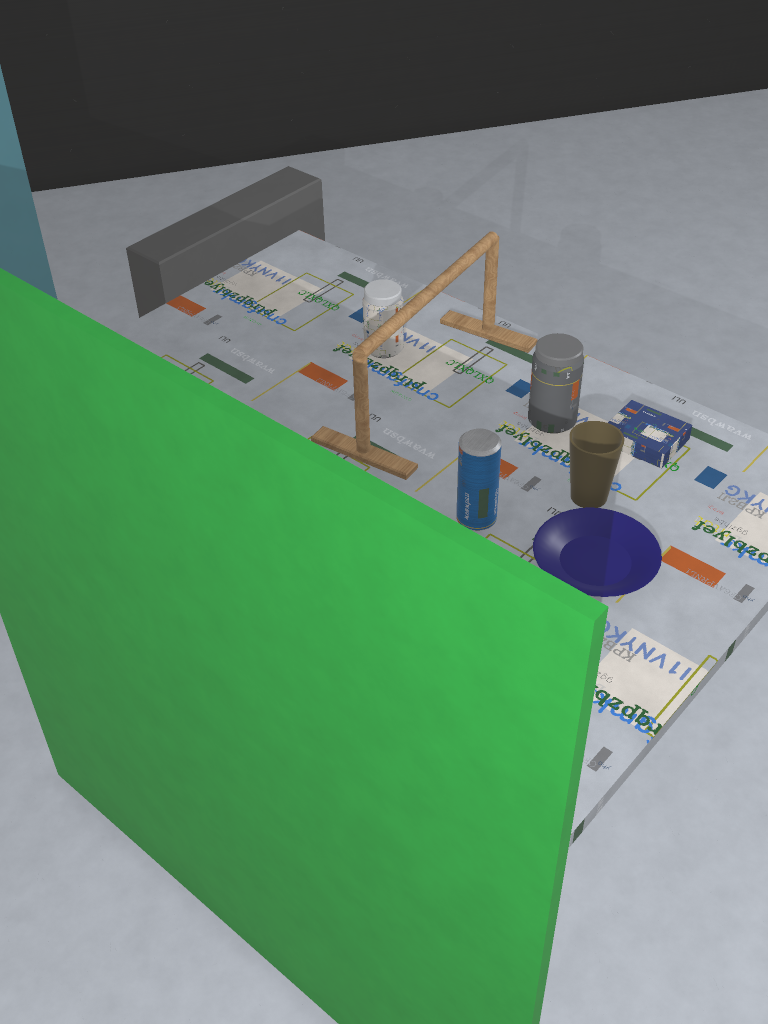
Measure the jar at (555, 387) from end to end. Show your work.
Actual span ≈ 14.1 cm
Edge pixels: (552, 432), (560, 333)
Span in the image = √((560 - 552)² + (432 - 333)²) = 99 px
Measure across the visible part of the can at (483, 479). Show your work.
Actual span ≈ 5.0 cm
Edge pixels: (458, 478), (498, 481)
Span in the image = √((498 - 458)² + (481 - 478)²) = 40 px
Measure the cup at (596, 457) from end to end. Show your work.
Actual span ≈ 11.3 cm
Edge pixels: (596, 421), (596, 507)
Span in the image = 507 - 421 = 86 px
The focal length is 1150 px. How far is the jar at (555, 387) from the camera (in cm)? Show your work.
Depth = focal length · actual span / span in the image = 1150 · 14.1 / 99 = 163.8 cm
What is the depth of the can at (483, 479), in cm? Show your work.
Depth = focal length · actual span / span in the image = 1150 · 5.0 / 40 = 143.8 cm
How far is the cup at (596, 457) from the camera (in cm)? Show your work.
Depth = focal length · actual span / span in the image = 1150 · 11.3 / 86 = 151.1 cm
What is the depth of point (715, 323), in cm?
340.9
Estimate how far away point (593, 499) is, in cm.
151.1
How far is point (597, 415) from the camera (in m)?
1.672
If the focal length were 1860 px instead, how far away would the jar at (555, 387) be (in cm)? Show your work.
Depth = focal length · actual span / span in the image = 1860 · 14.1 / 99 = 264.9 cm
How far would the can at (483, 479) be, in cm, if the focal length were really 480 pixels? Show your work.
Depth = focal length · actual span / span in the image = 480 · 5.0 / 40 = 60.0 cm
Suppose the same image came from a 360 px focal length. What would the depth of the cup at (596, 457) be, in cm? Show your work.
Depth = focal length · actual span / span in the image = 360 · 11.3 / 86 = 47.3 cm
